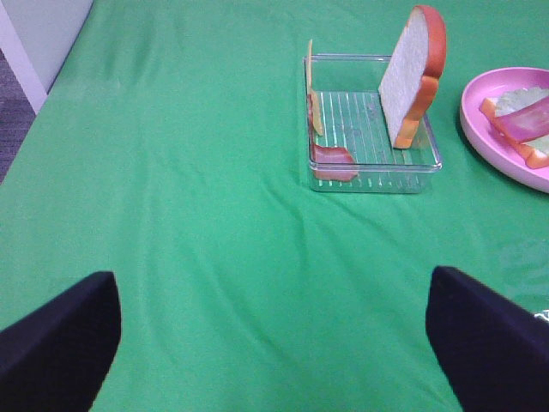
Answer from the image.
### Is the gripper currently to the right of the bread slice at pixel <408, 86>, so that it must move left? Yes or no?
No.

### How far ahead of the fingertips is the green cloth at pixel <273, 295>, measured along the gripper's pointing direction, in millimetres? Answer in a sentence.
The forward offset of the green cloth at pixel <273, 295> from the gripper's fingertips along the approach axis is 222 millimetres.

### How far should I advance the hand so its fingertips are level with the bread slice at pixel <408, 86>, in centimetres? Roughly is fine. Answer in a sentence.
Ignoring sideways offset, the bread slice at pixel <408, 86> is ahead of the fingertips along the tool axis by 37 centimetres.

